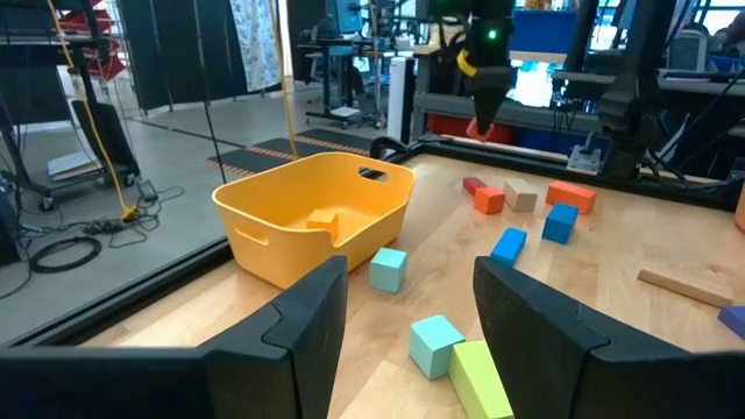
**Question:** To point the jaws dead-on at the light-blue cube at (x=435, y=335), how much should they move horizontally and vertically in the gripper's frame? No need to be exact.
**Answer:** Right by 3 centimeters / down by 12 centimeters.

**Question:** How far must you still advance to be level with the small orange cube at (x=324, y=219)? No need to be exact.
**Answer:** Approximately 36 centimeters.

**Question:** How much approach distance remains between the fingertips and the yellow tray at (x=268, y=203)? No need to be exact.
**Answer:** Approximately 32 centimeters.

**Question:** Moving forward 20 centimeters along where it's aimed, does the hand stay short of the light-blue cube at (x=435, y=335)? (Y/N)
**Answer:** N.

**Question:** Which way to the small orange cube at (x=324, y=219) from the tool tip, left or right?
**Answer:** Left.

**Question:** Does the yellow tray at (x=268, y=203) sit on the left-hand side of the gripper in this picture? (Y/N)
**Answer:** Y.

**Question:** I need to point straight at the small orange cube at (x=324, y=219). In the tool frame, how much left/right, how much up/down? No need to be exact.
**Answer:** Left by 8 centimeters / down by 12 centimeters.

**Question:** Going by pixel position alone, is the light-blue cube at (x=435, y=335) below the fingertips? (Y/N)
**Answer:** Y.

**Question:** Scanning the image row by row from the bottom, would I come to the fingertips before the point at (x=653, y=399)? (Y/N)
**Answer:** N.

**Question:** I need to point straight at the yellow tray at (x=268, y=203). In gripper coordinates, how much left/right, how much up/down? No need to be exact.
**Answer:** Left by 14 centimeters / down by 8 centimeters.

